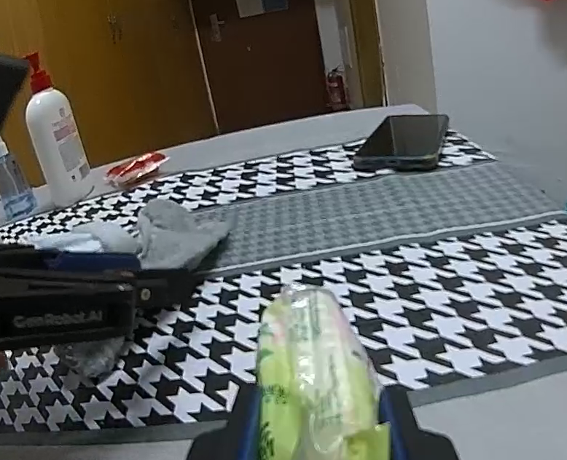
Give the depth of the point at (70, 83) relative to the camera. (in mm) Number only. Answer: 1527
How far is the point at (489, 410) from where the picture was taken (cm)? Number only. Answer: 14.6
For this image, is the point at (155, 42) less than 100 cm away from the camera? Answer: No
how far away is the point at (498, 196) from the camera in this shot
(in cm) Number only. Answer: 30.6
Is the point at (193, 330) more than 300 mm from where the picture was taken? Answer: No
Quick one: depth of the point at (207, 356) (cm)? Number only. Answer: 21.2
